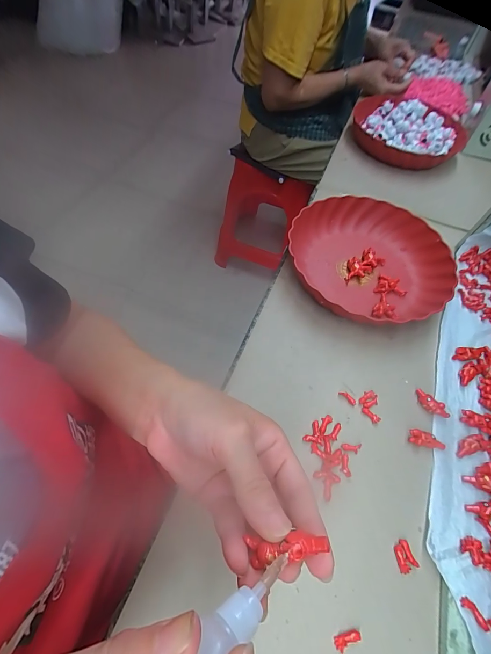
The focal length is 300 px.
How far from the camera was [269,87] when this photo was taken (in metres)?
0.734

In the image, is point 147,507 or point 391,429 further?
point 391,429

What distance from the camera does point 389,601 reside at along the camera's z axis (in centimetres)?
27.9

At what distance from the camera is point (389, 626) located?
27.0 cm

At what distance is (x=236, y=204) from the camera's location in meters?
1.208

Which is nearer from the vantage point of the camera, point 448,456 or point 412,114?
point 448,456

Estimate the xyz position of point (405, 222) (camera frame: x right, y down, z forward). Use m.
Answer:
(0.264, -0.172, 0.495)

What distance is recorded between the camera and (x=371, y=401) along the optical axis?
1.226 feet

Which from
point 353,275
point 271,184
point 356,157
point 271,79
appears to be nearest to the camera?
point 353,275

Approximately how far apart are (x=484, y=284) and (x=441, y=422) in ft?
0.795

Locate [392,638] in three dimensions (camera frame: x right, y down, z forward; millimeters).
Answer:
(130, 275, 266)

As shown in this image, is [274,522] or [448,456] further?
[448,456]

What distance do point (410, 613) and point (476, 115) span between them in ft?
2.835

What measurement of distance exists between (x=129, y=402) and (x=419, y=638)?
0.327 meters

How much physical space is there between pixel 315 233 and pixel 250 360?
9.93 inches

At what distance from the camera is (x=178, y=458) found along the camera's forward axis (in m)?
0.191

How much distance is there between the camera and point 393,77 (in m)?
0.725

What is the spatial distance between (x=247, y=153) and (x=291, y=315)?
30.51 inches

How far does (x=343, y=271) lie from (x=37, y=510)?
45.3cm

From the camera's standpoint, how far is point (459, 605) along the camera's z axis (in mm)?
270

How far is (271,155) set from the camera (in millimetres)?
906

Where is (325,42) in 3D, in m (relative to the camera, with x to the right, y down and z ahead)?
(0.178, -0.632, 0.669)

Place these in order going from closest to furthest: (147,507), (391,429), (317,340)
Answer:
(147,507) < (391,429) < (317,340)
